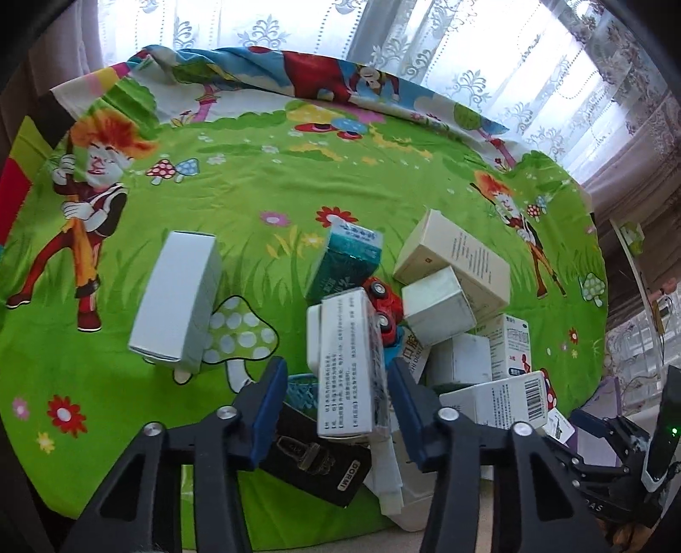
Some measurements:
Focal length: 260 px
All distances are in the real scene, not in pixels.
The distance of pixel 419,93 from pixel 306,288 is about 50.1 centimeters.
Between pixel 243,95 and pixel 306,288, the one lying at greater depth is pixel 243,95.
From the viewpoint of this photo, pixel 270,161 is 25.6 centimeters away.
The distance from the camera to pixel 332,269 is 15.1 centimeters.
